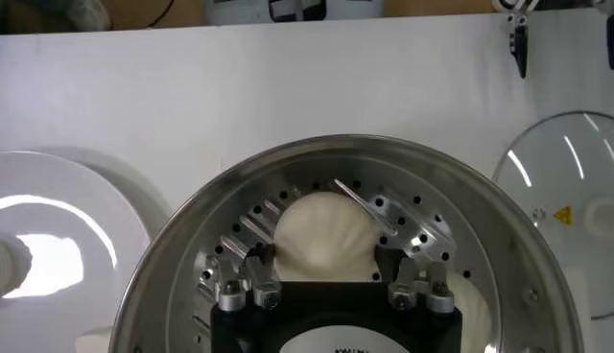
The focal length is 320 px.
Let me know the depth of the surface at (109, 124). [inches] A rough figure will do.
15 inches.

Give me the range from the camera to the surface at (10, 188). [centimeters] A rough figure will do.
37 centimeters.

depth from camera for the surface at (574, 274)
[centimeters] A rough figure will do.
23 centimeters.

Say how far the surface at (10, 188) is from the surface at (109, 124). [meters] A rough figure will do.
0.13 meters.

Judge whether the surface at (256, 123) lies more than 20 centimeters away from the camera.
Yes.

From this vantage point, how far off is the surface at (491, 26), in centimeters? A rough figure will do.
45 centimeters.

